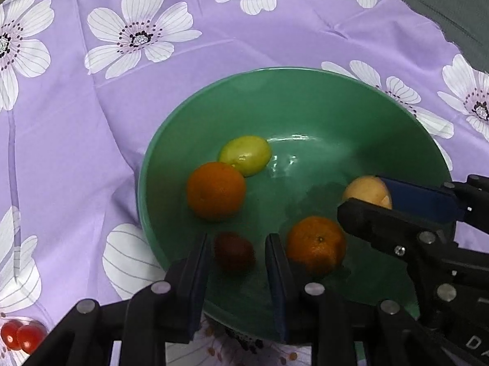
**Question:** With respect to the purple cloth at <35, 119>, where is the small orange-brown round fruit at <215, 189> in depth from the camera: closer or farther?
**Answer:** closer

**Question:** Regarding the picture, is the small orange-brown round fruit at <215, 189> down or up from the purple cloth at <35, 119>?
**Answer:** down

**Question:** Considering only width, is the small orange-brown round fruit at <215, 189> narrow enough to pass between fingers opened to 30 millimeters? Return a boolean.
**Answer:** false

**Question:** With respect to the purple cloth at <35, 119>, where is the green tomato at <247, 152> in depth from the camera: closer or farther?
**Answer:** closer

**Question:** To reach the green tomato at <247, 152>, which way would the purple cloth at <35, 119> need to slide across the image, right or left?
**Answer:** right

